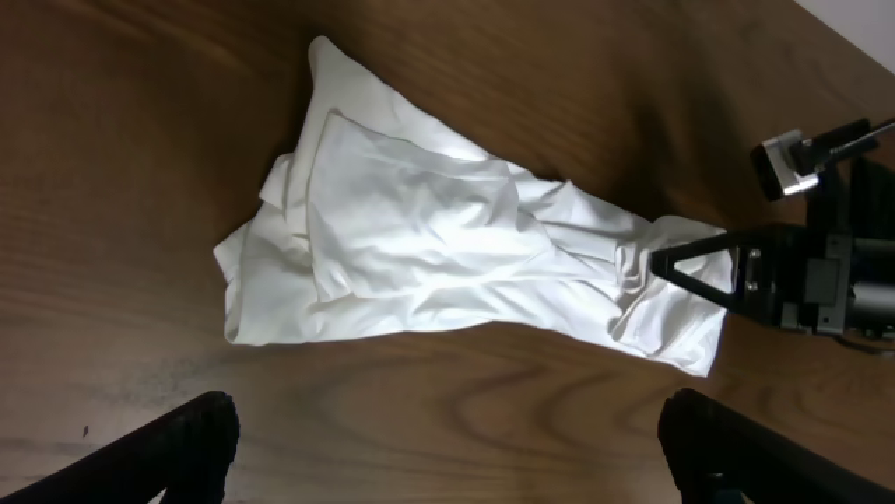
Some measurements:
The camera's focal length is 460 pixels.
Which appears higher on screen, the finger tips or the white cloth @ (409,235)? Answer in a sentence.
In the photo, the white cloth @ (409,235) appears higher than the finger tips.
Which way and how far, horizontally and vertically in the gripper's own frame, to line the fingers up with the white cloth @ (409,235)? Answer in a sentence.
Aligning the claw with the white cloth @ (409,235) in the gripper's own frame takes 1.2 inches to the left and 2.5 inches down.
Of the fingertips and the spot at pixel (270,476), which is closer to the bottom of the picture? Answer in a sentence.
The spot at pixel (270,476) is closer to the bottom edge than the fingertips.
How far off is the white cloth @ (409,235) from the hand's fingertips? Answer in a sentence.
Distance from the claw tips to the white cloth is estimated at 9.7 inches.
